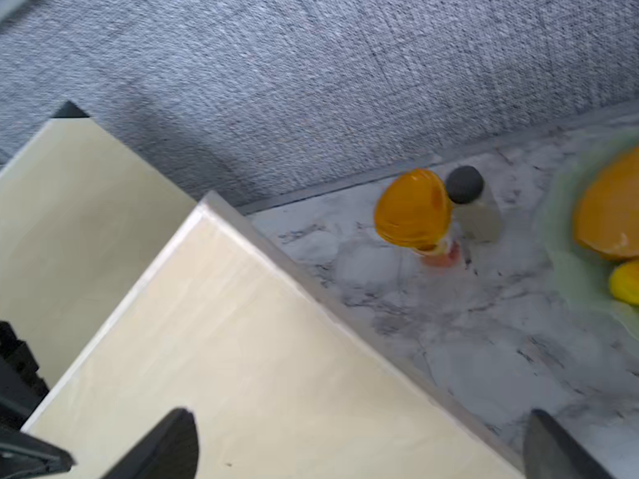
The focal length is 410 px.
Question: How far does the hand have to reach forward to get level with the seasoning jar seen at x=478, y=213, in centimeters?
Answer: 37.8 centimeters

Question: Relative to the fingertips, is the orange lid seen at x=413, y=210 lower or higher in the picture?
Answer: Higher

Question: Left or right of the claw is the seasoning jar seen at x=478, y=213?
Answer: Right

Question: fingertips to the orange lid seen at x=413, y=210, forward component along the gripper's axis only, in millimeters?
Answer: 368 millimeters

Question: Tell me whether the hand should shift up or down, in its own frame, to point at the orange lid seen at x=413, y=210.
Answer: Down

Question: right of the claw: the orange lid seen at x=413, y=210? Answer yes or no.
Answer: Yes

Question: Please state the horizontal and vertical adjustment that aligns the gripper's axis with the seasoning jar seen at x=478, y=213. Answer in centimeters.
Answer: Right by 14.0 centimeters and down by 14.2 centimeters

